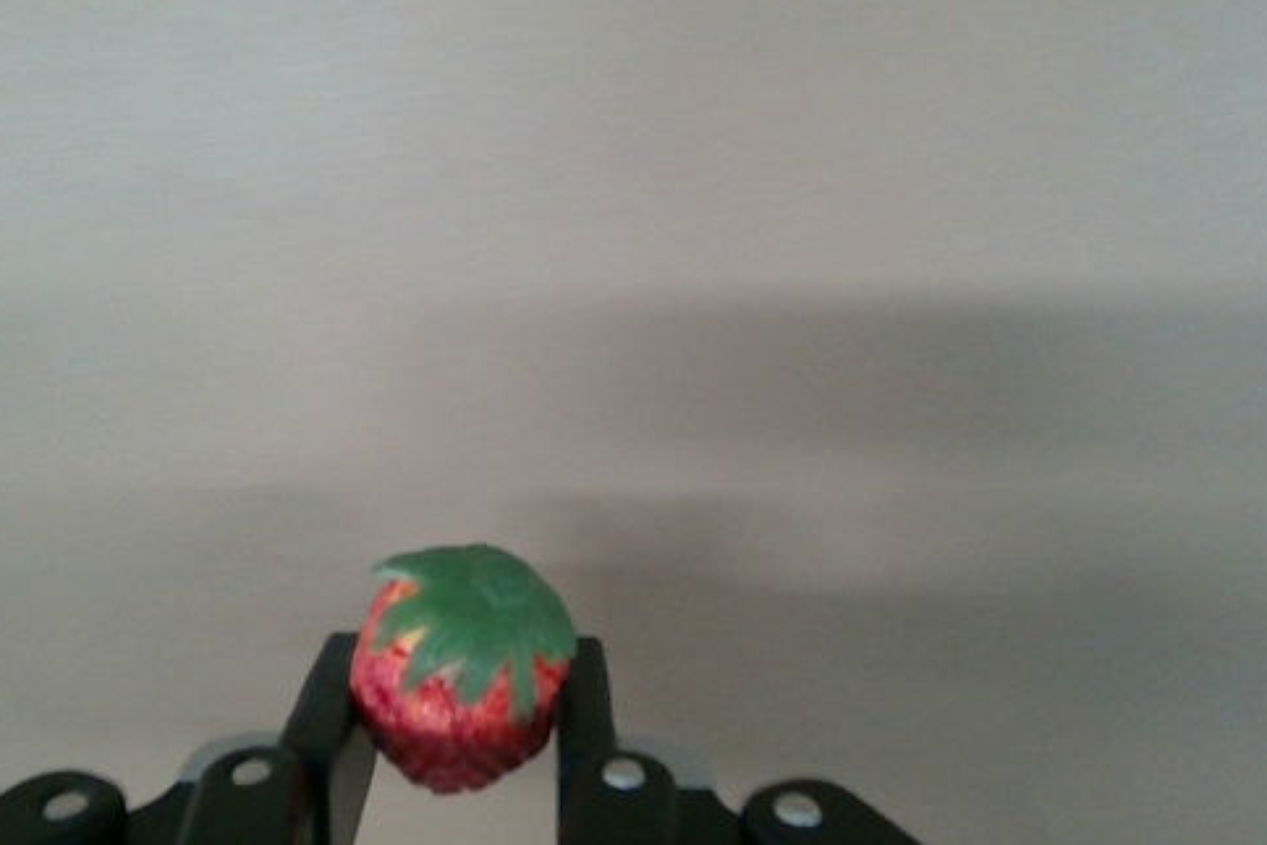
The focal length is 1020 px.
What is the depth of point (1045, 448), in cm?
20.5
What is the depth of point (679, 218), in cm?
20.6
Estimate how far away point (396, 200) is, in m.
0.211
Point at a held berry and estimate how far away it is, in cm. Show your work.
Position in the image: (462, 668)
Endpoints: (427, 788), (492, 548)
Apparent size = √((492 - 427)² + (788 - 548)²) = 249 px
Real size ≈ 3.3 cm
Distance from the camera = focal length · real size / apparent size = 1020 · 3.3 / 249 = 13.5 cm
